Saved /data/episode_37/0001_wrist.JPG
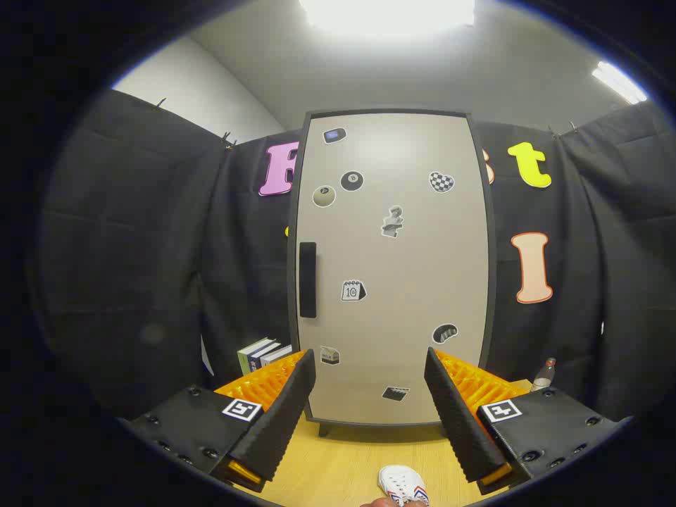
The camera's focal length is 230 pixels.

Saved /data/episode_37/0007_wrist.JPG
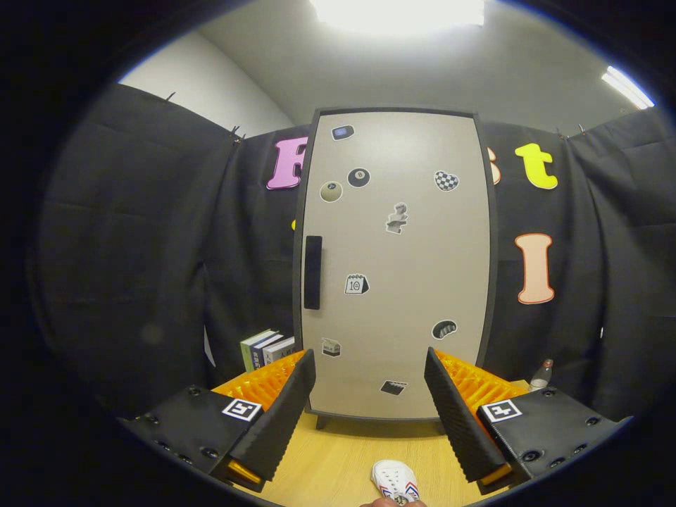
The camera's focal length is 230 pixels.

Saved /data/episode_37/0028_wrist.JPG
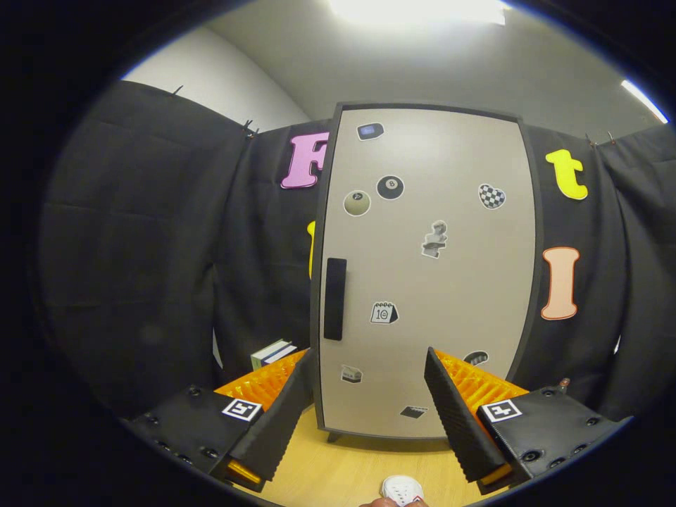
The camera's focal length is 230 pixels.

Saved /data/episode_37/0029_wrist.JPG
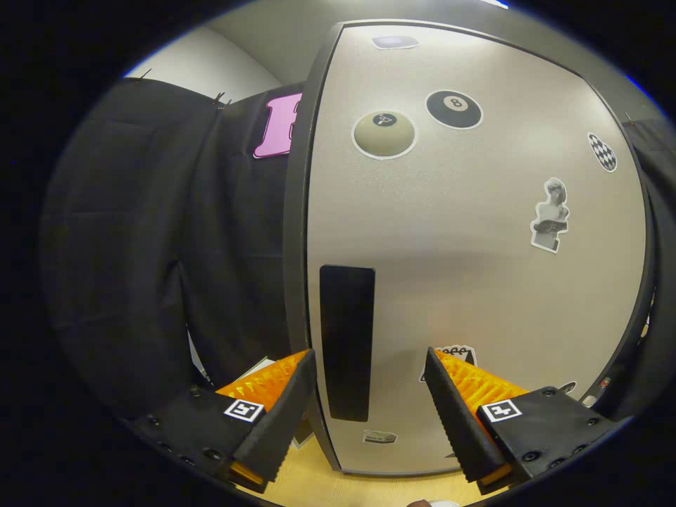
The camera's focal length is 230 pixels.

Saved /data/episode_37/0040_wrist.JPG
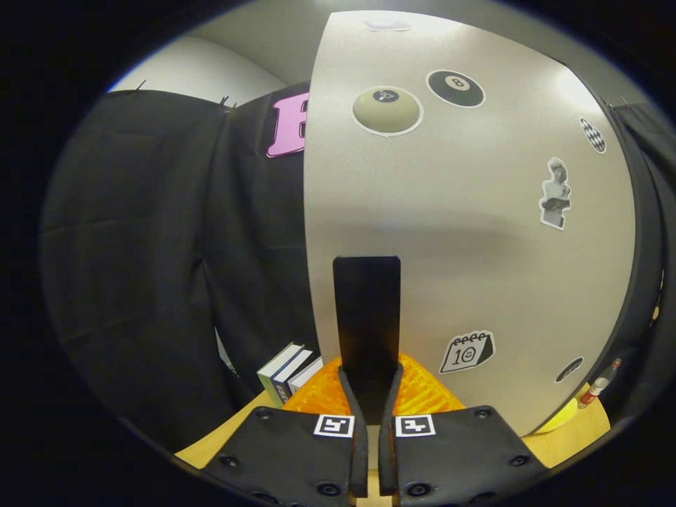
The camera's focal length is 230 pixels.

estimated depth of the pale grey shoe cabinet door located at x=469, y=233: 13.2 centimetres
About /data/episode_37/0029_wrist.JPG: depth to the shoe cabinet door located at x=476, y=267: 13.0 centimetres
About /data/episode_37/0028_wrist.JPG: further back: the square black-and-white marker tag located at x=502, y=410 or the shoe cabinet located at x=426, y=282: the shoe cabinet
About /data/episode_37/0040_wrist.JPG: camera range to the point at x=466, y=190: 12.8 centimetres
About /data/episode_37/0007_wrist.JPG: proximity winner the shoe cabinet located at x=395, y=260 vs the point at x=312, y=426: the shoe cabinet located at x=395, y=260
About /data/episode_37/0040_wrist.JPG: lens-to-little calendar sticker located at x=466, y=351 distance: 14.6 centimetres
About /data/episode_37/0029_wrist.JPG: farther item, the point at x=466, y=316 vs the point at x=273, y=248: the point at x=273, y=248
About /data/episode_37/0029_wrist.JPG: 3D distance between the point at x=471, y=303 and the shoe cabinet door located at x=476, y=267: 2.9 centimetres
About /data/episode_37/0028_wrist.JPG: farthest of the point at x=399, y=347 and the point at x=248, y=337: the point at x=248, y=337
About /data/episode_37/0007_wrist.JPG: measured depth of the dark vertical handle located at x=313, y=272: 41.7 centimetres
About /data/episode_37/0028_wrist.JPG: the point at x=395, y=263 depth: 34.3 centimetres
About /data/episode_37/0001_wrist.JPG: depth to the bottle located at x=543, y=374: 39.1 centimetres
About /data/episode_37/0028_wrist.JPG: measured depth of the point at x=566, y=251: 50.2 centimetres
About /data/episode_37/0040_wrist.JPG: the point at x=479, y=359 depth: 14.6 centimetres
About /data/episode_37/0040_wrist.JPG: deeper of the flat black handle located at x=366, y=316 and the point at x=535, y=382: the point at x=535, y=382
